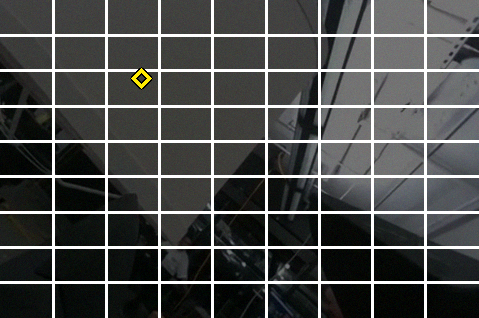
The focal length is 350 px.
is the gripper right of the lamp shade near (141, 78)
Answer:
Yes
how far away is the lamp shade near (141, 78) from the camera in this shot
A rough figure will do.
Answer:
20 centimetres
